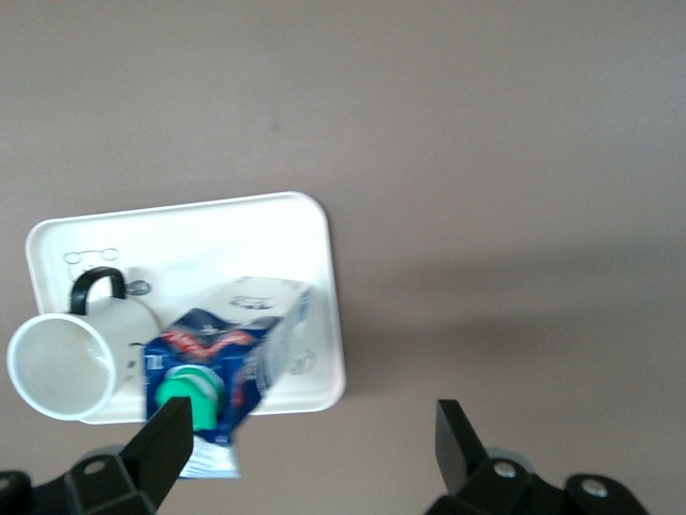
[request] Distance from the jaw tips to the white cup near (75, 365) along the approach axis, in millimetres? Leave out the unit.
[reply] 237
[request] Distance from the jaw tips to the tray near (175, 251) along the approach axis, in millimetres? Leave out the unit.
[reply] 262
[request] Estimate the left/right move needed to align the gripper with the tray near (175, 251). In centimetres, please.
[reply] left 15.9
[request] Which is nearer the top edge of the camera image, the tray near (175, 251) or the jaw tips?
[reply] the tray near (175, 251)
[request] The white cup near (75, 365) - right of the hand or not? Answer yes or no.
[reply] no
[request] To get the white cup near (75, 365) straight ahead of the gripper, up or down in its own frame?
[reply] down
